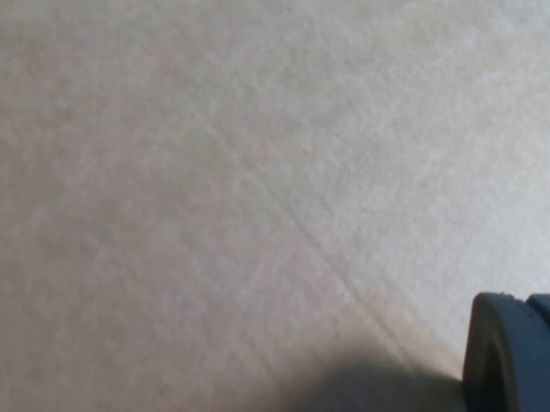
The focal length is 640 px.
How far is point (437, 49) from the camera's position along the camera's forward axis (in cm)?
15.7

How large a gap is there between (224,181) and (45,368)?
0.142 ft

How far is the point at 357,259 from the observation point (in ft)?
0.389

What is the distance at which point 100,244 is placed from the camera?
0.098 metres

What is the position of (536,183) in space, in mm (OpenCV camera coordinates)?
(60, -5, 151)

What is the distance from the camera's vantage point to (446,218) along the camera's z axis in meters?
0.133

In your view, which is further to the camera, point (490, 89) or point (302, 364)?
point (490, 89)

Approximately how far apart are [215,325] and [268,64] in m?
0.056

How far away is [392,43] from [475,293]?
61 mm

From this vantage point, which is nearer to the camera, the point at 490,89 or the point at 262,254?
the point at 262,254

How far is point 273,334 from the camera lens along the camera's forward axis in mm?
104

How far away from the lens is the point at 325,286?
0.113 meters

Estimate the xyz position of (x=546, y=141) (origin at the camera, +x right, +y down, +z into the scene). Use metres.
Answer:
(0.066, -0.016, 0.160)

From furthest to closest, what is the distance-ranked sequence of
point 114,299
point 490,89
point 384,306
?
1. point 490,89
2. point 384,306
3. point 114,299

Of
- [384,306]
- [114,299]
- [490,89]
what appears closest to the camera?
[114,299]

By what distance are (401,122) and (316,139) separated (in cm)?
2.4

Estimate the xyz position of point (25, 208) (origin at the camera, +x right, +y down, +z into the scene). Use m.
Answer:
(-0.037, 0.000, 0.096)

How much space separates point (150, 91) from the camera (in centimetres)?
11.5

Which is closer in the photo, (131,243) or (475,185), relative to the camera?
(131,243)

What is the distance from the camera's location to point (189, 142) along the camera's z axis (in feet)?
0.374

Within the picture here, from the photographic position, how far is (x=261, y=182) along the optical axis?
117mm

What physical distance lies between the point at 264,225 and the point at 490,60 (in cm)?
8.6

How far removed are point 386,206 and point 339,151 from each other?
1.4 cm
